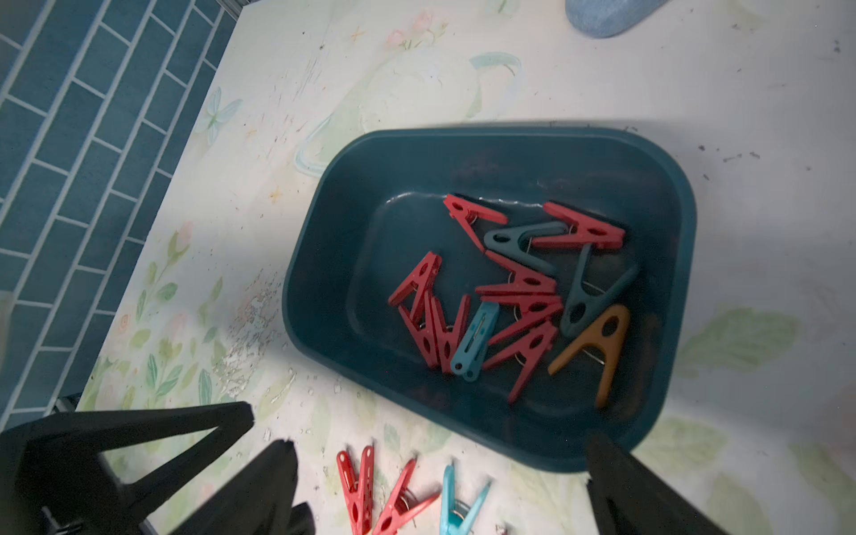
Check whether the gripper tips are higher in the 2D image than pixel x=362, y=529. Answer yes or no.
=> Yes
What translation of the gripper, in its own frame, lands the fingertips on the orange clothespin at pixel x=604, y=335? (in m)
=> Right: 0.107 metres, then down: 0.027 metres, then forward: 0.092 metres
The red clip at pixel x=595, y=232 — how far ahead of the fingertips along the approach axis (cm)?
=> 13.7 centimetres
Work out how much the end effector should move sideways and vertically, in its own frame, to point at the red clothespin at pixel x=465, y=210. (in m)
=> Right: 0.026 metres, then up: 0.023 metres
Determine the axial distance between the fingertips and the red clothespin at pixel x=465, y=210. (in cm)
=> 18.3 centimetres
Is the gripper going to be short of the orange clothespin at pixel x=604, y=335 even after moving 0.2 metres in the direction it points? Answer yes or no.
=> No
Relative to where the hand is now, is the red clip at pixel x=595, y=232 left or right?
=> Right
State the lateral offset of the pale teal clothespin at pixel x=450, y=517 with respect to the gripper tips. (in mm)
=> Right: 11 millimetres
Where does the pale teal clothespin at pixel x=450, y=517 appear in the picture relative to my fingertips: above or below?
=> Below
